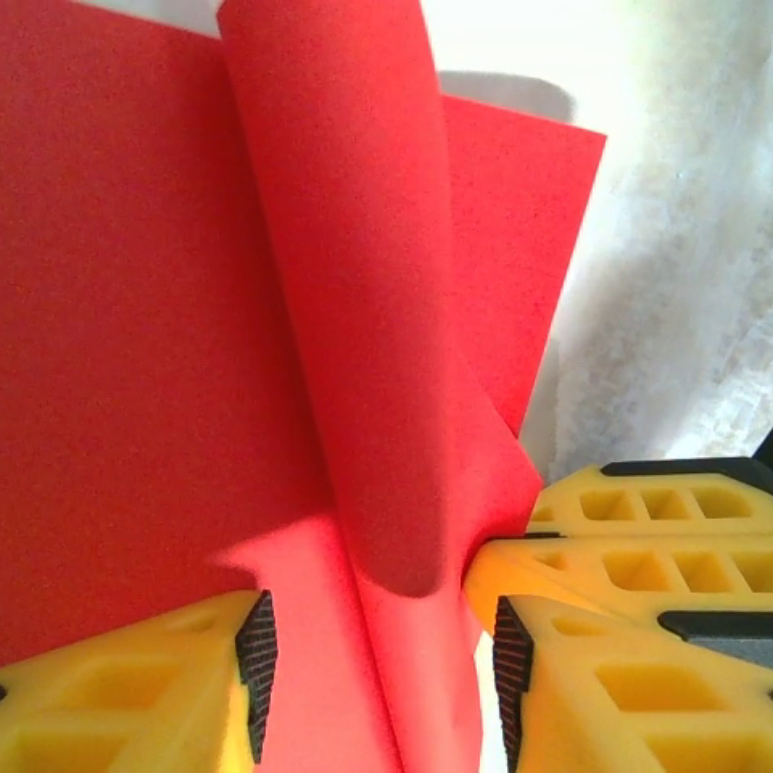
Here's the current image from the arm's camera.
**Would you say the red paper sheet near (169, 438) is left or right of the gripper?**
left

